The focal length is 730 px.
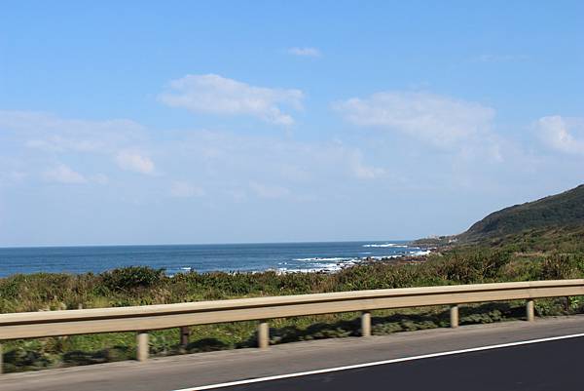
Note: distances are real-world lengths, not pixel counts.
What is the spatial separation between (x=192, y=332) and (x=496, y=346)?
5.80 meters

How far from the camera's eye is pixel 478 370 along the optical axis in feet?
30.8

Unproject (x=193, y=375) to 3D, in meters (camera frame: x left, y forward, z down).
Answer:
(1.24, 9.12, 2.26)

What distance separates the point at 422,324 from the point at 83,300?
8.62 metres

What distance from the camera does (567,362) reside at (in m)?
9.92

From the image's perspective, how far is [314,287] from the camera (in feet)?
76.3

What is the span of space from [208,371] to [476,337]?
5.25m

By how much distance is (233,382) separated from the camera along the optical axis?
8.65 metres

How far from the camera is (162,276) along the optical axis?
25203mm

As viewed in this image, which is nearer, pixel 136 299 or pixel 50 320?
pixel 50 320

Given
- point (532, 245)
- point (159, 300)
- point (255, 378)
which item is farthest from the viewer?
point (532, 245)

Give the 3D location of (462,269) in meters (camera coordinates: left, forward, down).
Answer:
(-5.87, 24.92, 2.54)

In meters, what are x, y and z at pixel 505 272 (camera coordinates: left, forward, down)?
(-7.64, 25.95, 2.75)

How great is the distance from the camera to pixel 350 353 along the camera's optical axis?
10.9 m

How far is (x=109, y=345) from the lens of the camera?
1202 centimetres

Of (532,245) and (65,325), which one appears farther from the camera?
(532,245)

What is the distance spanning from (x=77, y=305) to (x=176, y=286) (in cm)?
683

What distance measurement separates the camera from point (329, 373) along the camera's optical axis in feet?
30.1

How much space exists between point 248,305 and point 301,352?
1072mm

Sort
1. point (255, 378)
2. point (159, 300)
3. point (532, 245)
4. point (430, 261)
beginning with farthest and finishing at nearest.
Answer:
point (532, 245), point (430, 261), point (159, 300), point (255, 378)

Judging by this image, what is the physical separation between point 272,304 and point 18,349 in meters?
3.70

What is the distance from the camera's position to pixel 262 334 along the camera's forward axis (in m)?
11.3
